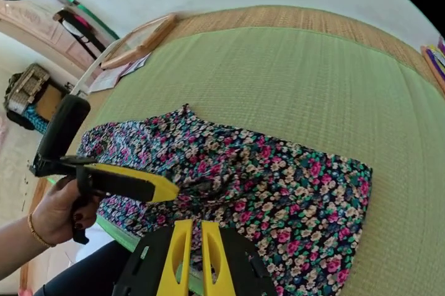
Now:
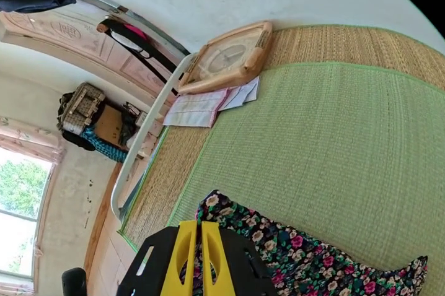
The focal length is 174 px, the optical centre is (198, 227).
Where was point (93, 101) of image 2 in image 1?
[38, 80]
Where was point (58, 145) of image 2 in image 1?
[1, 124]
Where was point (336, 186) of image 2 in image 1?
[168, 96]
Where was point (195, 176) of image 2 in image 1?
[97, 119]
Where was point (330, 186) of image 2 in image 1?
[165, 98]
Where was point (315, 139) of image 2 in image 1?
[165, 78]
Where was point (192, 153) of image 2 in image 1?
[99, 106]
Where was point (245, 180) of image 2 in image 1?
[122, 111]
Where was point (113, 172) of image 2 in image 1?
hidden
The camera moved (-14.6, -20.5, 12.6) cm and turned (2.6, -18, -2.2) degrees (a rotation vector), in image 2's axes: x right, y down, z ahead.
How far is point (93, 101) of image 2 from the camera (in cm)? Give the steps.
Match in image 1: (38, 80)
Lens distortion: too large to triangulate
Depth by eye ≈ 101.4 cm
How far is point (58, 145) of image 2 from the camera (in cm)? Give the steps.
Match in image 1: (1, 124)
Lens distortion: too large to triangulate
Depth by eye ≈ 132.9 cm
